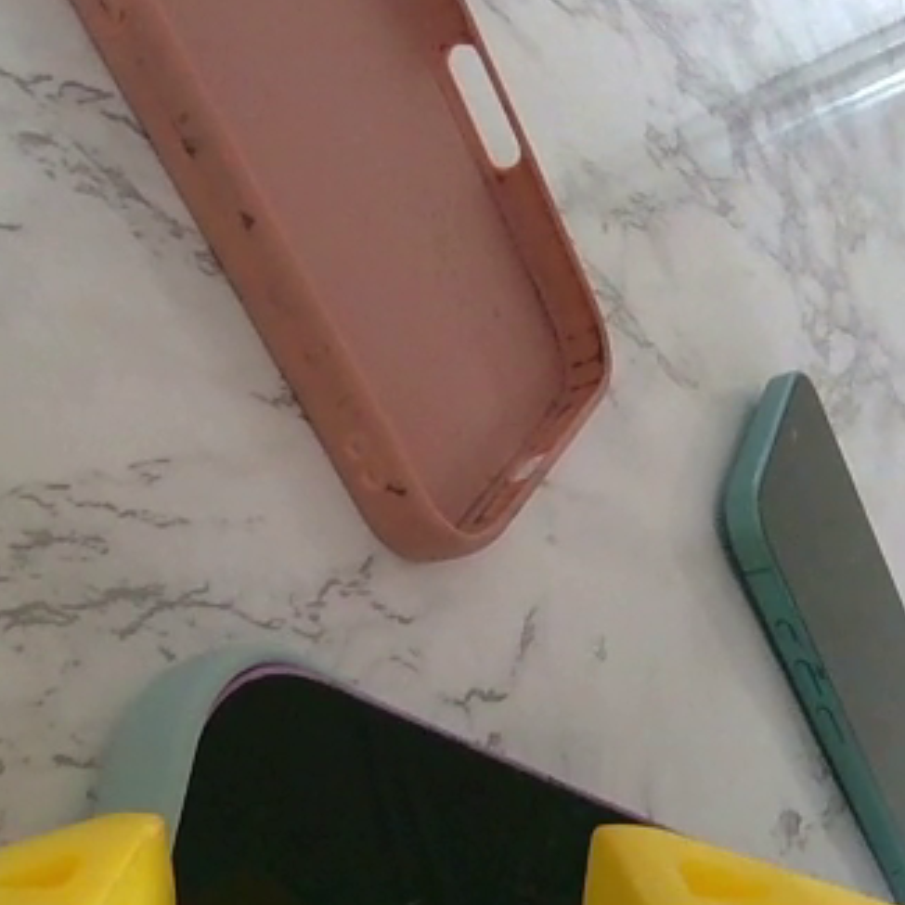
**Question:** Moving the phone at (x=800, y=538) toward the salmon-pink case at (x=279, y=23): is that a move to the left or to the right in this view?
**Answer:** left

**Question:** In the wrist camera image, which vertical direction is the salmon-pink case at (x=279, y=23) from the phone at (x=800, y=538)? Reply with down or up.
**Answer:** up

